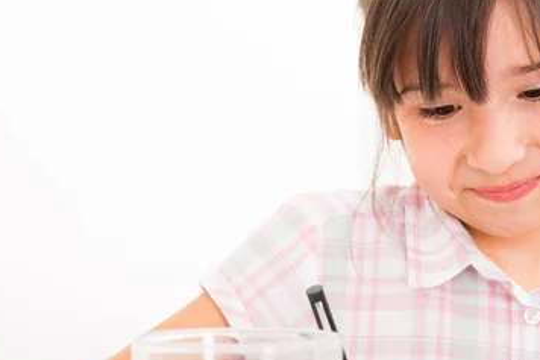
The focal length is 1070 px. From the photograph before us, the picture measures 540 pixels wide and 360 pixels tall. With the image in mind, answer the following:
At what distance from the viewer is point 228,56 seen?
1.40m

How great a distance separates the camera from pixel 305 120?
1545 mm

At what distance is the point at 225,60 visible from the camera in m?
1.39

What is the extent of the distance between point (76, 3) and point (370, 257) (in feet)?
1.45

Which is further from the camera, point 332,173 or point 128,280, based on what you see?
point 332,173

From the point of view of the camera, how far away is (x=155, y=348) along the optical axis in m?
0.39

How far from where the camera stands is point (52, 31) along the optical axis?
113 centimetres

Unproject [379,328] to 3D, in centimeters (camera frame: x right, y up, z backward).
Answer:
(10, -13, -94)

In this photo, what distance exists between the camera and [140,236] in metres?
1.25

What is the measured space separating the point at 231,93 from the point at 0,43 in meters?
0.40

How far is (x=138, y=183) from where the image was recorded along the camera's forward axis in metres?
1.25

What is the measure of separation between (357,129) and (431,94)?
34.1 inches

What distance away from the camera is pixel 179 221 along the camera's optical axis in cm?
132

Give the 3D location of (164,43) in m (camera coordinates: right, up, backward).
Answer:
(-0.13, 0.16, -1.29)

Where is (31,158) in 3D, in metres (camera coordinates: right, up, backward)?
(-0.25, 0.02, -1.10)

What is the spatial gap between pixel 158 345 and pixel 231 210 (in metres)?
1.01

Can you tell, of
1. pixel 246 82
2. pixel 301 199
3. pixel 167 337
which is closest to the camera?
pixel 167 337

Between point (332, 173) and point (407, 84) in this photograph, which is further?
point (332, 173)

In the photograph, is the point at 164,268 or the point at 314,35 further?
the point at 314,35

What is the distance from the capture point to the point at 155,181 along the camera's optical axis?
4.18 feet

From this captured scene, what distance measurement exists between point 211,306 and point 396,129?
22 cm

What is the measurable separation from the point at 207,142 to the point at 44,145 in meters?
0.28

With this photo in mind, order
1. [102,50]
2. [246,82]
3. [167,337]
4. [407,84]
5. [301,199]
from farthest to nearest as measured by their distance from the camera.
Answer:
[246,82] > [102,50] > [301,199] > [407,84] > [167,337]
